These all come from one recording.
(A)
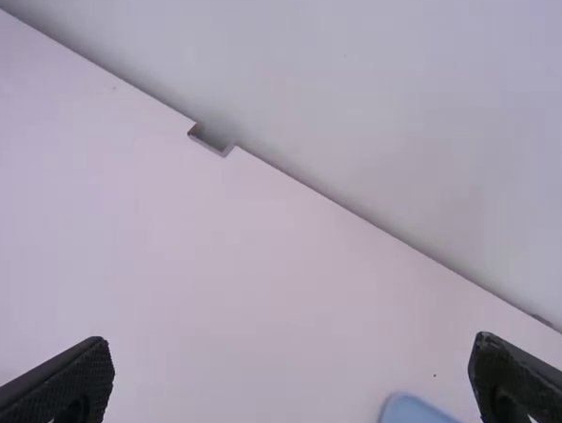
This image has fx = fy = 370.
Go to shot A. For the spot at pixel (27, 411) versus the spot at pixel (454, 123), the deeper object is the spot at pixel (454, 123).
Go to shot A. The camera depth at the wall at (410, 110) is 41.7 cm.
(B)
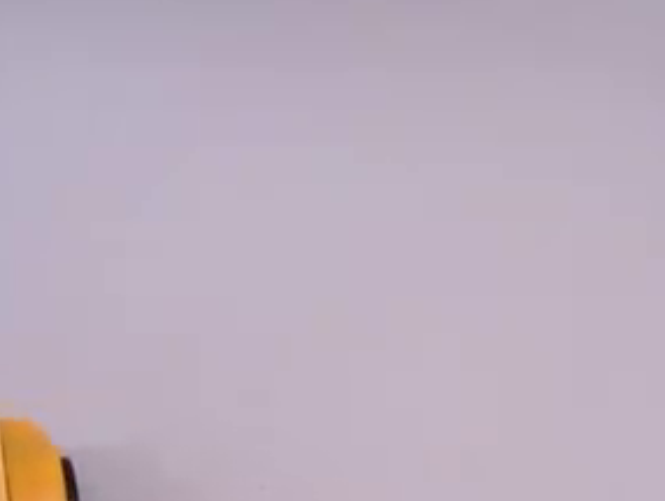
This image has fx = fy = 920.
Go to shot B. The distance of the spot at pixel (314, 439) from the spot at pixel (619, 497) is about 9.8 cm.
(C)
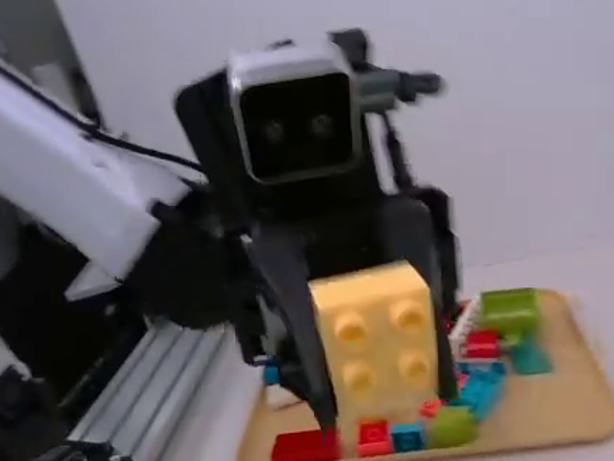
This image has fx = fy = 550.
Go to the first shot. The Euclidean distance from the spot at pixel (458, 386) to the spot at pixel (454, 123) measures 32.2 cm.
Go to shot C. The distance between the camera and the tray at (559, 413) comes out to 49.8 cm.
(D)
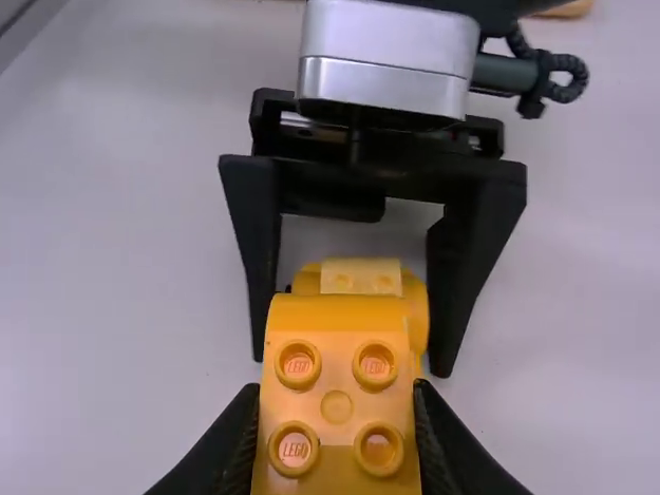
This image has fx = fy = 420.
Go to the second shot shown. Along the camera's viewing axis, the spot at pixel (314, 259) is 29.2 cm out.
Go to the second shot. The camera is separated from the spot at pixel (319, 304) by 28.3 cm.
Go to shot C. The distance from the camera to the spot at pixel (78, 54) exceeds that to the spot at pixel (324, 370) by 62.8 cm.
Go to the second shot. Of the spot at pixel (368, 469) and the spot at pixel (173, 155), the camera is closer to the spot at pixel (368, 469).
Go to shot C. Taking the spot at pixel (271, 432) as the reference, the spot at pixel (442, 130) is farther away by 16.0 cm.
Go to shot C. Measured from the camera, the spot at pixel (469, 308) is 66.4 cm away.
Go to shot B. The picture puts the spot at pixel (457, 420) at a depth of 27.1 cm.
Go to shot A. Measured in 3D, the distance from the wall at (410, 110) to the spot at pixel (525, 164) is 13.8 cm.
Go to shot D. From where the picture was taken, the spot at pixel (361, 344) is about 9.4 cm away.
